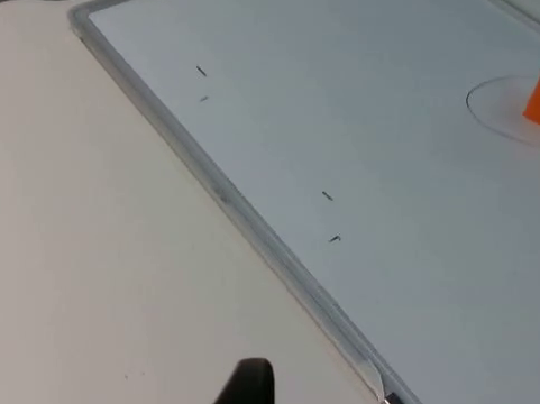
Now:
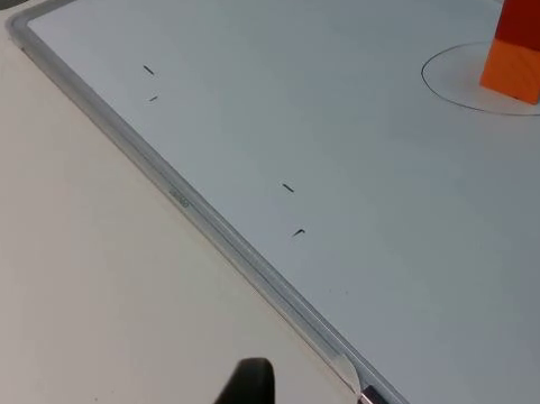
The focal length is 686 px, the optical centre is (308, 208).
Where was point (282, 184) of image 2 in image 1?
[321, 192]
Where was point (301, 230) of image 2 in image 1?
[337, 237]
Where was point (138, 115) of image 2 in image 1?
[188, 111]
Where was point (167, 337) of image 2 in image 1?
[199, 325]
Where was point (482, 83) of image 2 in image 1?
[526, 115]
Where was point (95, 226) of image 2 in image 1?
[138, 212]
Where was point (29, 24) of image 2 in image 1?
[90, 16]
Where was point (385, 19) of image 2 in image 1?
[434, 45]
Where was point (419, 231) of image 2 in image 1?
[452, 251]
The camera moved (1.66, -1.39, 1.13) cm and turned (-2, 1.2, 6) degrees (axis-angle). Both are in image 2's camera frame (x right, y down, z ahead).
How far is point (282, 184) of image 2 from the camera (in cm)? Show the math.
Match in image 1: (321, 192)
Lens distortion: small
Without the rotation = (321, 192) rotated by (2, -1.2, -6) degrees = (304, 168)
Disparity in x = 304 − 282 = 22 px
Pixels from centre = 304 − 308 = -4 px
Depth = (focal length × move right − pixels from centre × move ahead) ÷ disparity = (686 × 1.66 − (-4) × 1.13) ÷ 22 = (1138.76 − (-4.52)) ÷ 22 = 1143.28 ÷ 22 = 52.0 cm
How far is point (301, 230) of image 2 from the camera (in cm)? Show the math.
Match in image 1: (337, 237)
Lens distortion: small
Without the rotation = (337, 237) rotated by (2, -1.2, -6) degrees = (324, 211)
Disparity in x = 324 − 301 = 23 px
Pixels from centre = 324 − 308 = 16 px
Depth = (focal length × move right − pixels from centre × move ahead) ÷ disparity = (686 × 1.66 − 16 × 1.13) ÷ 23 = (1138.76 − 18.08) ÷ 23 = 1120.68 ÷ 23 = 48.7 cm
